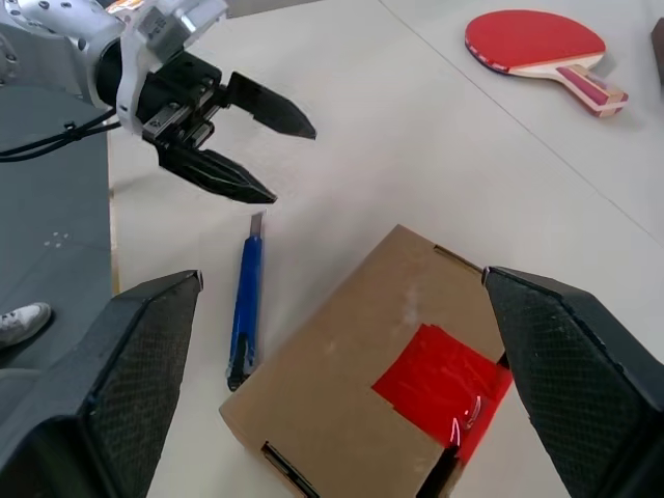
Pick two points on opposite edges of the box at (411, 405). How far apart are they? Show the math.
Real size ≈ 9.4 cm
Edges: (315, 312), (467, 460)
Size in pixels = √((467 - 315)² + (460 - 312)²) = 212 px
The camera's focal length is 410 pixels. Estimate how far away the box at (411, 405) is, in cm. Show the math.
Distance = focal length × real size / size in pixels = 410 × 9.4 / 212 = 18.2 cm
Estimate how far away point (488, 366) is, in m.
0.188
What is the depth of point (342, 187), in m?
0.353
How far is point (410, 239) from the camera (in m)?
0.238
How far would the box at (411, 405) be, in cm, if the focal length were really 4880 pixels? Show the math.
Distance = focal length × real size / size in pixels = 4880 × 9.4 / 212 = 216.4 cm
